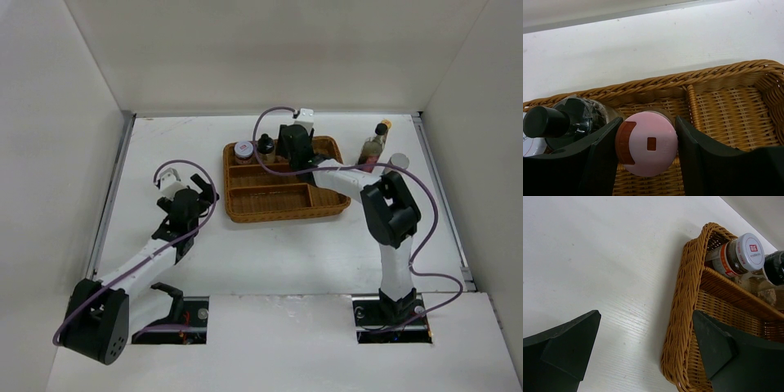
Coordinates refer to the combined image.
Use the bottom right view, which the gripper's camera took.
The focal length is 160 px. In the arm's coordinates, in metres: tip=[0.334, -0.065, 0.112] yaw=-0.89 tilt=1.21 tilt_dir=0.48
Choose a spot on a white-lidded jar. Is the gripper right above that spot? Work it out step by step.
White-lidded jar: at (749, 251)
Going straight down, the gripper lands at: (616, 323)
Gap right in the picture ≈ 0.171 m
Gap up in the picture ≈ 0.108 m
Picture right, in the arm's axes = (cos(yaw), sin(yaw)) = (cos(-0.89), sin(-0.89)) = (0.629, -0.777)
Picture up, in the arm's axes = (-sin(yaw), cos(yaw)) = (0.777, 0.629)
Move = gap right × picture right + gap up × picture up = 0.171 × (0.629, -0.777) + 0.108 × (0.777, 0.629) = (0.191, -0.065) m
Target = tip + move = (0.334, -0.065) + (0.191, -0.065) = (0.525, -0.130) m
Distance to move = √(0.191² + (-0.065)²) = 0.202 m
Lined up (within 0.02 m)? 0.202 ≥ 0.02, so no
